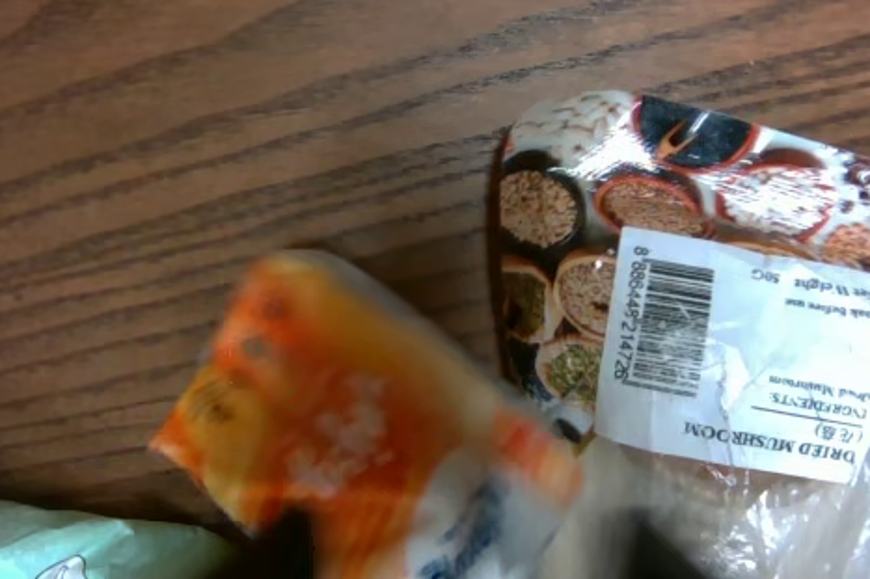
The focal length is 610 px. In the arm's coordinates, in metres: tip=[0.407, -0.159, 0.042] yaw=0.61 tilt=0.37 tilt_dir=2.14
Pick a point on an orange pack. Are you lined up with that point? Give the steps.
Orange pack: at (339, 419)
Where the gripper would land: (458, 536)
Gap right in the picture ≈ -0.020 m
Gap up in the picture ≈ 0.017 m
Picture right, in the arm's axes = (cos(yaw), sin(yaw)) = (cos(0.61), sin(0.61)) = (0.820, 0.573)
Picture up, in the arm's axes = (-sin(yaw), cos(yaw)) = (-0.573, 0.820)
Move = gap right × picture right + gap up × picture up = -0.020 × (0.820, 0.573) + 0.017 × (-0.573, 0.820) = (-0.026, 0.002) m
New position = tip + move = (0.407, -0.159) + (-0.026, 0.002) = (0.381, -0.157) m
Length of the move = √((-0.026)² + 0.002²) = 0.026 m
Lined up (within 0.02 m)? 0.026 ≥ 0.02, so no
